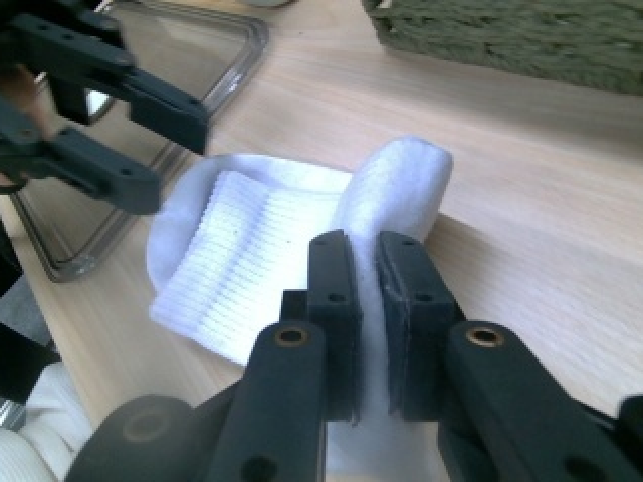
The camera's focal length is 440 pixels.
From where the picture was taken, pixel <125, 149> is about thirty centimetres away.
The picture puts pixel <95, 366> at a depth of twenty-two centimetres.
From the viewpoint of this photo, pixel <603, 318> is twelve centimetres away.
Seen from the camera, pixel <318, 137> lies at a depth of twenty-one centimetres.
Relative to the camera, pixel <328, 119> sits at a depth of twenty-one centimetres.
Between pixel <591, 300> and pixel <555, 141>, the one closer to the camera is pixel <591, 300>.
